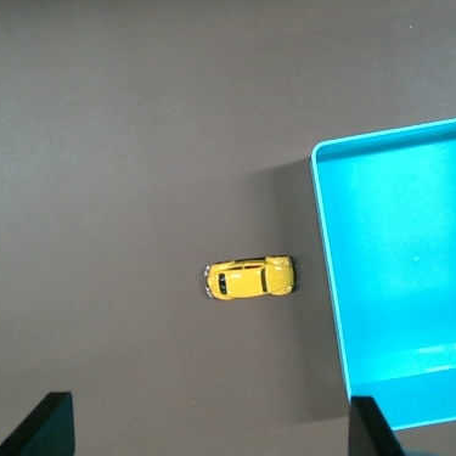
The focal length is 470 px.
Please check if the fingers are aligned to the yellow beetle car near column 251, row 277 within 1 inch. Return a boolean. False
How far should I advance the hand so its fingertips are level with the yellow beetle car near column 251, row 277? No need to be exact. Approximately 15 inches
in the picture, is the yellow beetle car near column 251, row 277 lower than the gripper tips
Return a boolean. False
